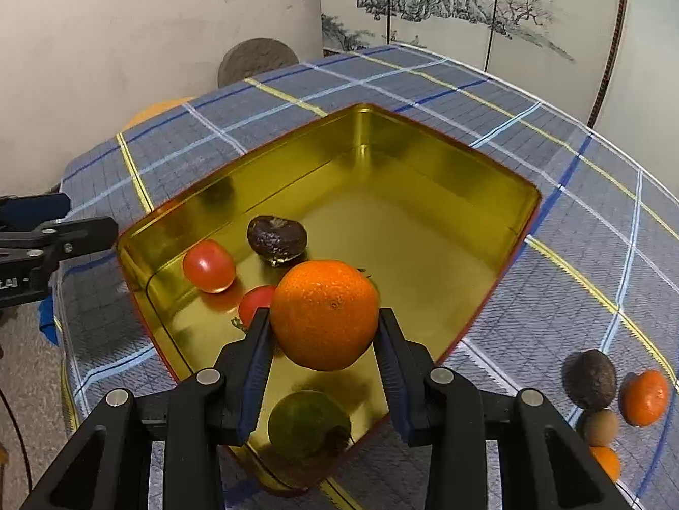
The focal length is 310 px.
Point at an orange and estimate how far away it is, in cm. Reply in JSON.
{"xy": [323, 314], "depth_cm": 9.8}
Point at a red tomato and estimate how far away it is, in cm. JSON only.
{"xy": [207, 263], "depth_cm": 17.9}
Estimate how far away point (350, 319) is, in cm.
9.9
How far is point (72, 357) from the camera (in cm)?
15.4
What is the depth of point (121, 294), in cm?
19.5
